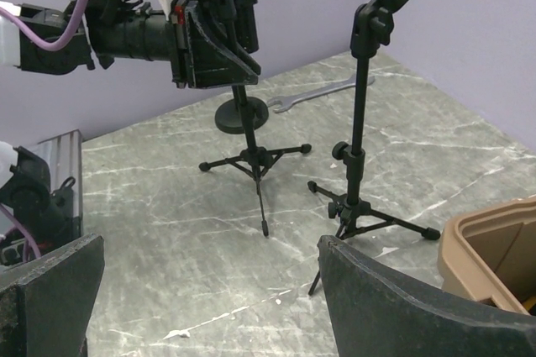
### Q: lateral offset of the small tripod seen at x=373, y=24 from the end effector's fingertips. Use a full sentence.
The arm's lateral step to align the jaws with the small tripod seen at x=373, y=24 is 0.123 m to the right.

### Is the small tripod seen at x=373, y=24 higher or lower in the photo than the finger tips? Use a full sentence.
The small tripod seen at x=373, y=24 is higher in the photo.

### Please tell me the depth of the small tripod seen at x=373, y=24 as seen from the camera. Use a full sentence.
From the viewpoint of this photo, the small tripod seen at x=373, y=24 is 0.284 m away.

